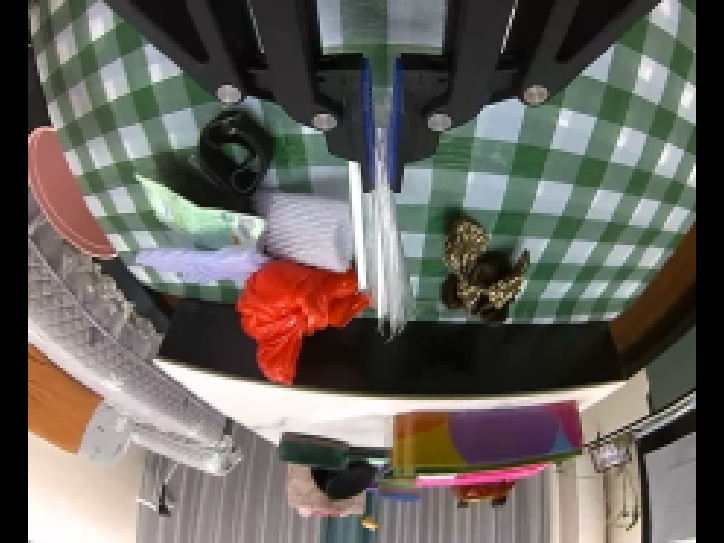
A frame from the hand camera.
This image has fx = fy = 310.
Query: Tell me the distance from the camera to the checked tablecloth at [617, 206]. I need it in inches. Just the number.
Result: 7.8
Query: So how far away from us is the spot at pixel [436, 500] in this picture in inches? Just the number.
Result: 62.0
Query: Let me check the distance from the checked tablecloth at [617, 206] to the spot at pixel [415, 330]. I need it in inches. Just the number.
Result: 9.7
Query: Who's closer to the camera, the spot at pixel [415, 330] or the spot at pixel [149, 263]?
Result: spot at pixel [149, 263]
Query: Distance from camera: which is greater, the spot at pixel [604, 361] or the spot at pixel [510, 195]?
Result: spot at pixel [604, 361]
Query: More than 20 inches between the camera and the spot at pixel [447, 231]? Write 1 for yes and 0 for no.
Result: 0
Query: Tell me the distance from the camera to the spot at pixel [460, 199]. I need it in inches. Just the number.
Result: 8.7
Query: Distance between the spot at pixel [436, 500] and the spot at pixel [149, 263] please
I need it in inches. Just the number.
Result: 83.1
